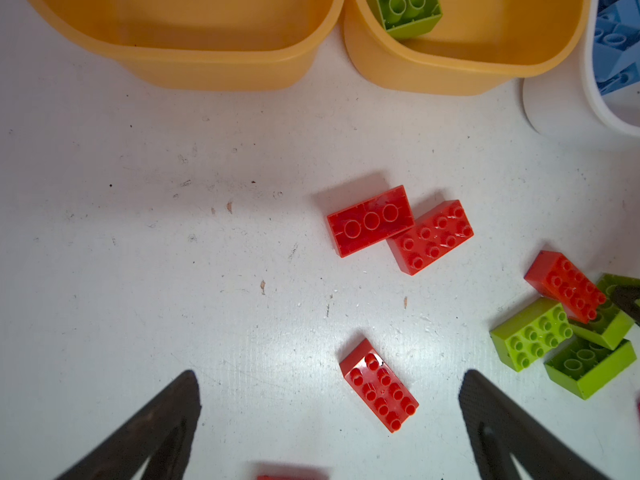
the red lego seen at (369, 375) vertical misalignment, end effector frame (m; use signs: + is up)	-0.103
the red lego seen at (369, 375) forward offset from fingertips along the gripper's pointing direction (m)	0.084
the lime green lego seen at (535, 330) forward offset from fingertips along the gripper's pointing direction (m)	0.115
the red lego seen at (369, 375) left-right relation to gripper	right
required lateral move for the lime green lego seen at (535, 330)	right
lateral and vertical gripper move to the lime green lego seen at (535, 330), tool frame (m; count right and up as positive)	0.184, -0.091
